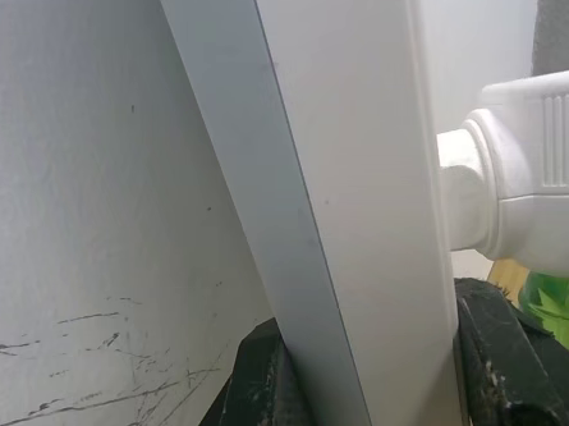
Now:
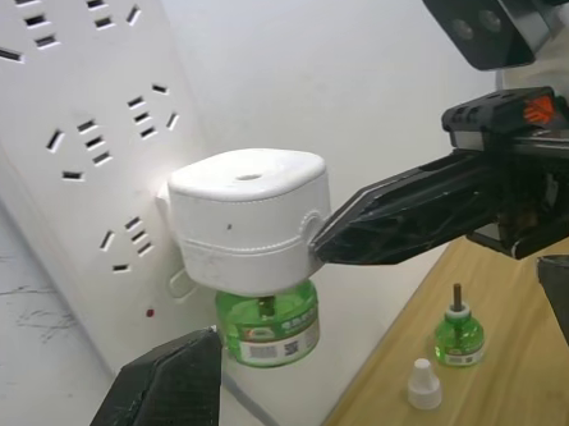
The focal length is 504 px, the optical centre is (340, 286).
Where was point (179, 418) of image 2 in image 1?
on the gripper
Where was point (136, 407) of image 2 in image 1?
on the gripper
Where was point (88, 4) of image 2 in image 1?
out of view
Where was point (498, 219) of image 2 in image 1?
moved
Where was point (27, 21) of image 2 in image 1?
out of view
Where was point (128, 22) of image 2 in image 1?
out of view
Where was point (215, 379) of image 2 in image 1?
on the gripper
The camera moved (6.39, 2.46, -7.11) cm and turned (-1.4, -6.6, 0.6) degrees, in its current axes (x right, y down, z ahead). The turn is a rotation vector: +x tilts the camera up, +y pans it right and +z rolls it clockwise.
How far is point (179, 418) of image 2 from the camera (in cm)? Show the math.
In image 1: it moves with the camera, so can't triangulate
Depth ≈ 8.2 cm
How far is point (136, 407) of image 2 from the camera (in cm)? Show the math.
In image 1: it moves with the camera, so can't triangulate
Depth ≈ 7.2 cm
